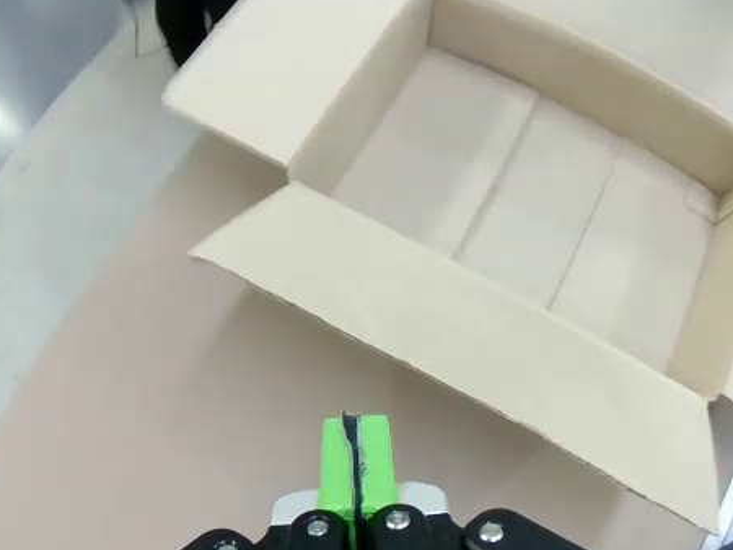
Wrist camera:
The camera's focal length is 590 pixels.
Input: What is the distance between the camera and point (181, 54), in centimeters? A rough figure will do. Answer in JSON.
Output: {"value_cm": 141}
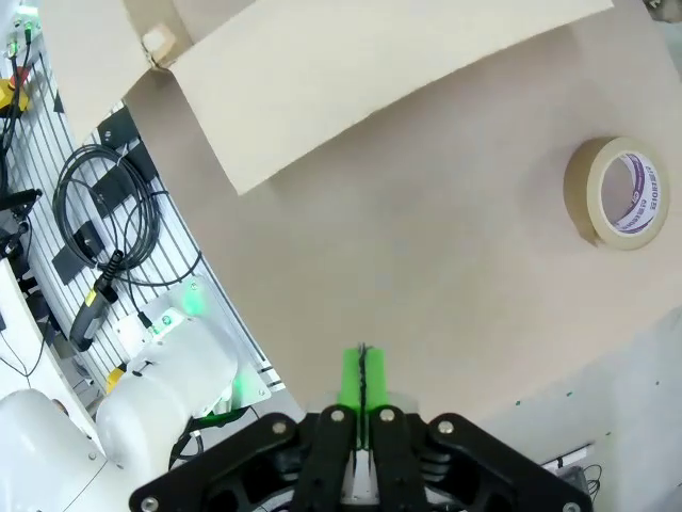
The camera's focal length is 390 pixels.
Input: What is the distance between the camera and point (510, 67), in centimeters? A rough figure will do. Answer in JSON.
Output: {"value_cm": 31}
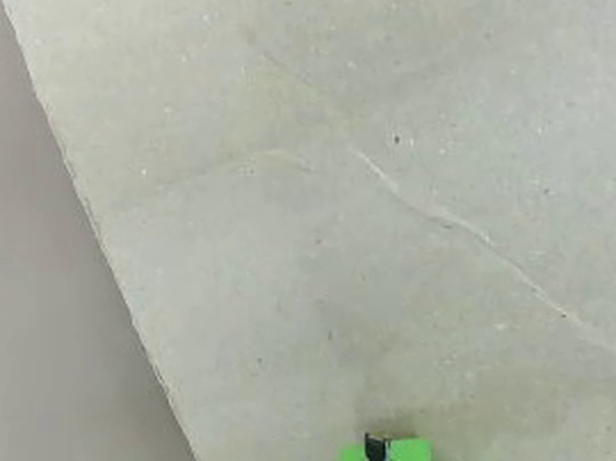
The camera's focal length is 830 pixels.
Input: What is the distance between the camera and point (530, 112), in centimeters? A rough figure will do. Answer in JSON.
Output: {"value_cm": 13}
